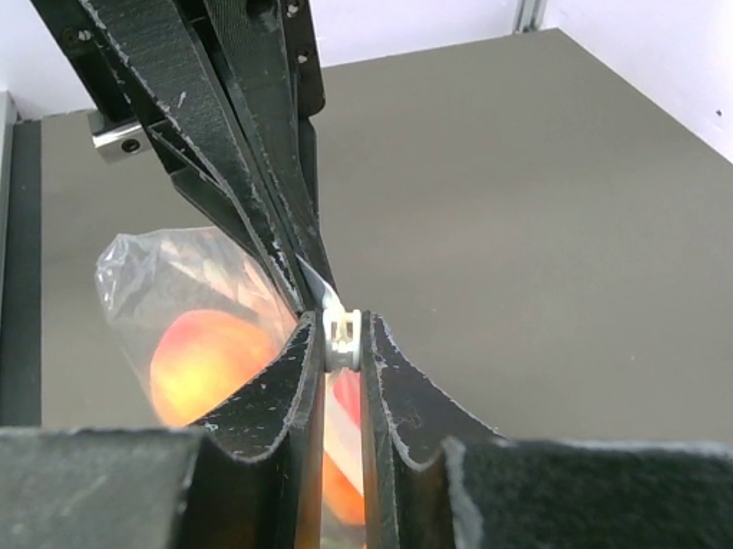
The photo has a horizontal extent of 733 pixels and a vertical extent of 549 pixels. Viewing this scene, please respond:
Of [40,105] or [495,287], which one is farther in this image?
[40,105]

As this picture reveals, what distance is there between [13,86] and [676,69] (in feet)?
2.59

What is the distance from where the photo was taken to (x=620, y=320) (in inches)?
18.44

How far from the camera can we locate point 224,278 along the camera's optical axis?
11.78 inches

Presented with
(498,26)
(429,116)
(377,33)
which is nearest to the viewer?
(429,116)

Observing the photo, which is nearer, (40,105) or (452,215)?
(452,215)

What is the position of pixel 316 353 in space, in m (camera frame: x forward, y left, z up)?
(0.115, 0.010, -0.016)

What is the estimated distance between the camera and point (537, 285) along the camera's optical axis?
490 mm

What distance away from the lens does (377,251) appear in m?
0.51

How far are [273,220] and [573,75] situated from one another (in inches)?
27.15

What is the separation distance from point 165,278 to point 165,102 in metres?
0.18

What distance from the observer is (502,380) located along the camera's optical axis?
0.43 meters

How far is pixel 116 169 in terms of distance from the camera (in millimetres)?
575

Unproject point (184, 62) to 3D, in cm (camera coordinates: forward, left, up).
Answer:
(13.3, 4.4, 5.1)

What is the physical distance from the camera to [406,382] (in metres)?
0.10

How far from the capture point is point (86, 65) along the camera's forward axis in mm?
163

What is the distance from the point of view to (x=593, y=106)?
26.50 inches

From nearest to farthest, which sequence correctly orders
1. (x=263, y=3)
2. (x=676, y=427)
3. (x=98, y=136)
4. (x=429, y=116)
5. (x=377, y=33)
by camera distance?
(x=263, y=3), (x=98, y=136), (x=676, y=427), (x=429, y=116), (x=377, y=33)

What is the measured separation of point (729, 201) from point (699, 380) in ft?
0.77

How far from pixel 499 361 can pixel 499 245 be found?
125 millimetres

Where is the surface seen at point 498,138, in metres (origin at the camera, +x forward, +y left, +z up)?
(0.627, -0.148, 0.153)

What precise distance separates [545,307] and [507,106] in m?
0.30
